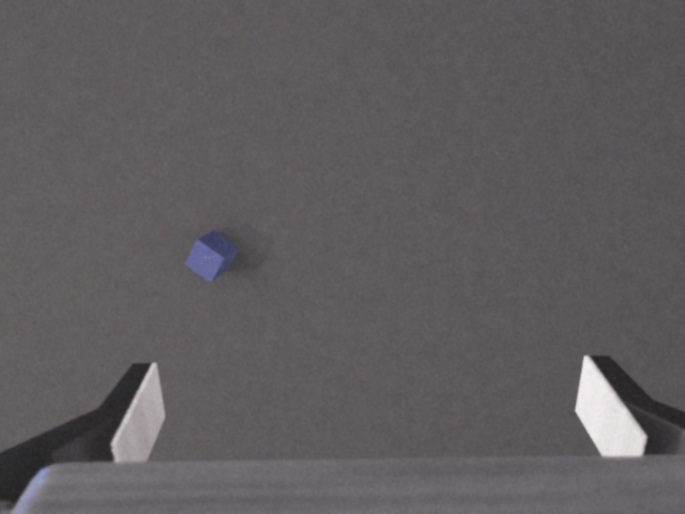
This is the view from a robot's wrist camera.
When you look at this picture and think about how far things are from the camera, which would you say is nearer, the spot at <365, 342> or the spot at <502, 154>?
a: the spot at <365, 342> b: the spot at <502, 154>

b

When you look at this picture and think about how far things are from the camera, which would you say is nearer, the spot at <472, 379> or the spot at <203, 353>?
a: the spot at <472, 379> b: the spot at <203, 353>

a

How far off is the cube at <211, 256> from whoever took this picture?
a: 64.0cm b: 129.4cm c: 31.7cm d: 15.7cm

c

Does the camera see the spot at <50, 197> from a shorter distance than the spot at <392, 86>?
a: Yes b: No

b

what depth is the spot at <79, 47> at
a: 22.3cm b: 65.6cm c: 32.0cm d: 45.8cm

c

